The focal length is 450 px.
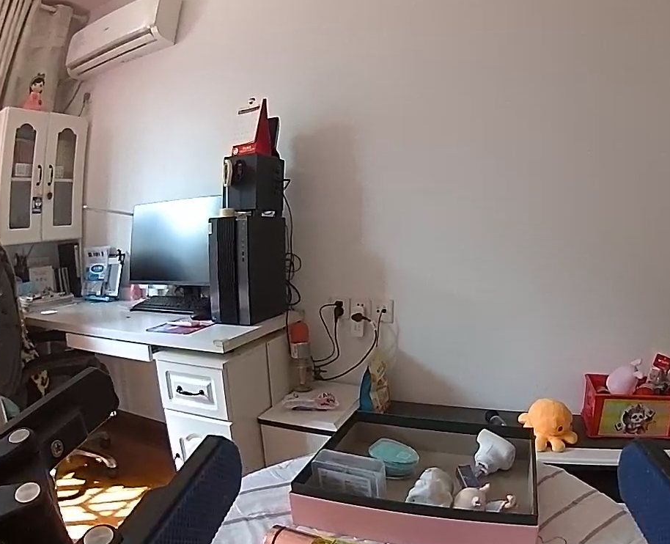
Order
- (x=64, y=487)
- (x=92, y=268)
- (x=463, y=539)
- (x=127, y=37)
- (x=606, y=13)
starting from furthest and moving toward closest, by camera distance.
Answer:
(x=92, y=268) → (x=127, y=37) → (x=64, y=487) → (x=606, y=13) → (x=463, y=539)

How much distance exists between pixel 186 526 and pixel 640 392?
153.3cm

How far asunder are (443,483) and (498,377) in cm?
115.5

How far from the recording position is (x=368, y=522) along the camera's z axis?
439mm

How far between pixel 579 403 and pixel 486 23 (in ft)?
4.87

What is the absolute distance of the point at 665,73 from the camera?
48.47 inches

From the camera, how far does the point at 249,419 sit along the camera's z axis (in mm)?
1421

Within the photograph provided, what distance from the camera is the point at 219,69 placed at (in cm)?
191.7

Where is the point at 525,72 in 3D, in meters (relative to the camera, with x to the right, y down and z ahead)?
(0.657, -0.752, 1.438)

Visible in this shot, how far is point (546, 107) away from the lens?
1.42 m

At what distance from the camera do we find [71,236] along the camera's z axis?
2264mm

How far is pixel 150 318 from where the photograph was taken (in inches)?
65.84

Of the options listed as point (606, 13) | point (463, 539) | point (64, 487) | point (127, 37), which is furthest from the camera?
point (127, 37)

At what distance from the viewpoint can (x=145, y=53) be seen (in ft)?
6.82

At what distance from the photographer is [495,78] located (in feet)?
4.85

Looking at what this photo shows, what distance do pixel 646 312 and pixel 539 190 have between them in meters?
0.59

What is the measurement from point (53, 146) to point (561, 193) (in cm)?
248.7

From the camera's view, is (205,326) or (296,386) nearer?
(205,326)

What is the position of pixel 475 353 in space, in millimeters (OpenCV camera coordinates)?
(501, 293, 1551)

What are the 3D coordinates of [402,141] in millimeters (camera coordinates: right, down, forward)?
(234, -484, 1619)

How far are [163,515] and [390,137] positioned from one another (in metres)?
1.67

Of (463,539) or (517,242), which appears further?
(517,242)
